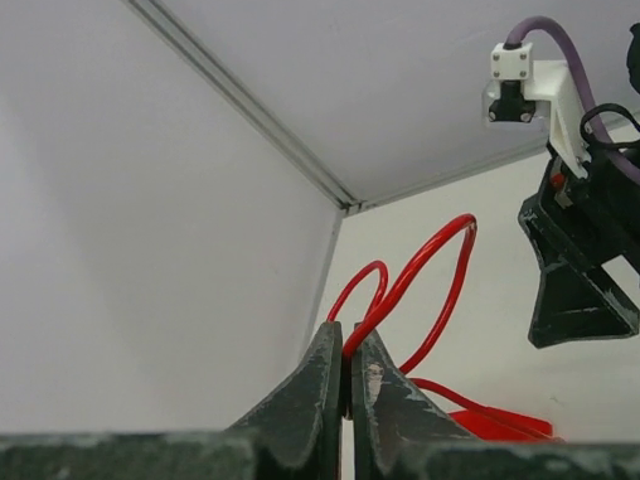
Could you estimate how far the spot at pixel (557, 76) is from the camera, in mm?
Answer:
Approximately 295 mm.
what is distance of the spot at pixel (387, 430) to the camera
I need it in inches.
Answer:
I'd say 3.0 in.
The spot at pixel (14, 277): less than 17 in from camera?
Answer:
no
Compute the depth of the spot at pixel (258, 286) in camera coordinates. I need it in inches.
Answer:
About 33.3 in.
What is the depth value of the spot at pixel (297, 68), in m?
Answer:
The camera is 0.844 m from the spot at pixel (297, 68).
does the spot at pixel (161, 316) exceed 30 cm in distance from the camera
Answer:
yes
